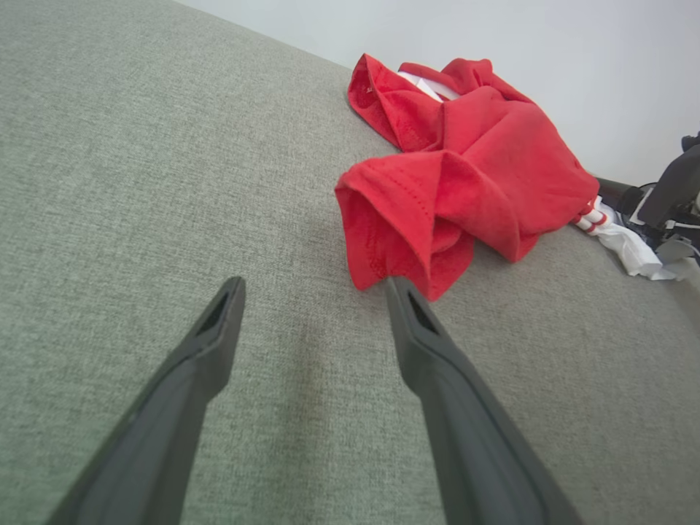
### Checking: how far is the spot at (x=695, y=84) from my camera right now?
610 millimetres.

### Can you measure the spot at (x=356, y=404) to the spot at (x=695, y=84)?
821 millimetres.

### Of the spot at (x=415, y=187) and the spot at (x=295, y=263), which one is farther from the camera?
The spot at (x=295, y=263).

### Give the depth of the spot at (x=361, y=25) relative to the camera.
498 millimetres.

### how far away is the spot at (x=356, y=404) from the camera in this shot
133 millimetres.

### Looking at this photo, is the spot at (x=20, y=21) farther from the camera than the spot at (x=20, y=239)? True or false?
True.

